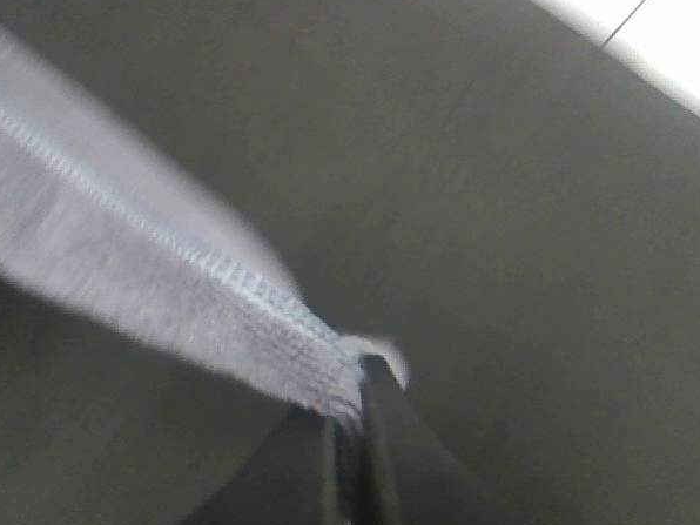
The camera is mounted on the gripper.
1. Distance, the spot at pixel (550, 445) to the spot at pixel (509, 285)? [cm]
It's about 12.0 cm.
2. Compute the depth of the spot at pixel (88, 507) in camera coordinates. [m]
The camera is 0.313 m from the spot at pixel (88, 507).
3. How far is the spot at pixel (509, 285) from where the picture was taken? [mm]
The depth is 461 mm.
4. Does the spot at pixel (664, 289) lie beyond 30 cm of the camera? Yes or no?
Yes.
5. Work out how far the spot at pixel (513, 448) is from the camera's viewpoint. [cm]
Estimated at 40.0 cm.
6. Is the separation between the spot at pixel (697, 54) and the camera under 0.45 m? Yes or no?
No.
